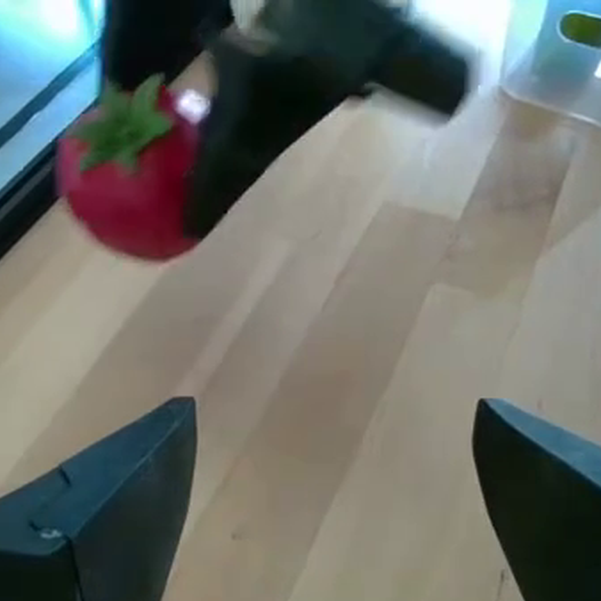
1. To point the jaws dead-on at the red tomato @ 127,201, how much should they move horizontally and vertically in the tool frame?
2.7 inches to the left, 1.0 inches up
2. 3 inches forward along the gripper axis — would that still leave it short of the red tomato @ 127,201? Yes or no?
yes
